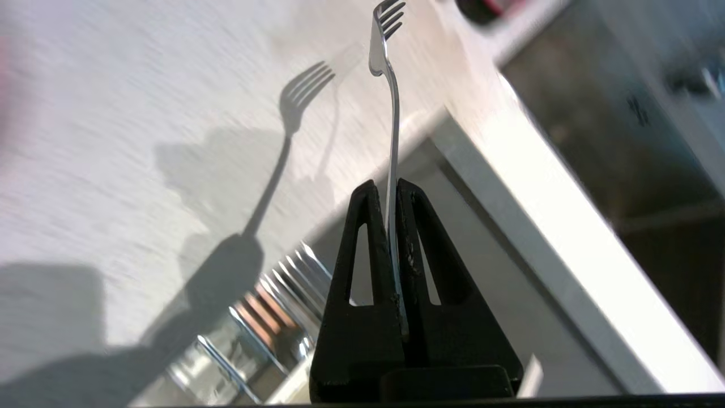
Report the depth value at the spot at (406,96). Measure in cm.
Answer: 29.8 cm
